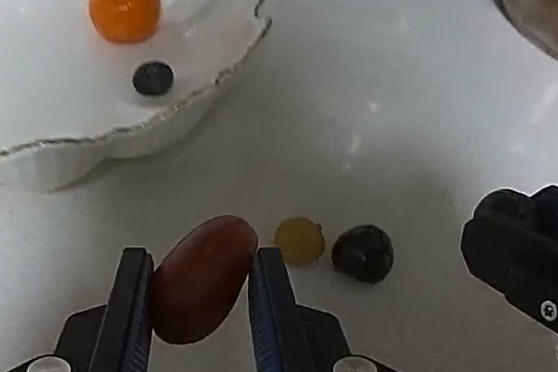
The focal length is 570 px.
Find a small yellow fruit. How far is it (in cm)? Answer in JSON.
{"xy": [297, 239], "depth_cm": 25.1}
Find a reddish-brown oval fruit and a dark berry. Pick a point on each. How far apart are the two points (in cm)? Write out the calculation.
Reddish-brown oval fruit: at (202, 277), depth ~ 11.3 cm
Dark berry: at (153, 78), depth ~ 31.3 cm
Gap across the image ~ 6.0 cm
Depth gap = 31.3 - 11.3 = 20.0 cm
Total distance = sqrt(gap across the image**2 + depth gap**2) = sqrt(6.0**2 + 20.0**2) = 20.9 cm
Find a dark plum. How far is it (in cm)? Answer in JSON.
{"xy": [362, 253], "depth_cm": 24.3}
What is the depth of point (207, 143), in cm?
30.9
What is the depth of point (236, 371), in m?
0.217
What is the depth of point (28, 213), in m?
0.264
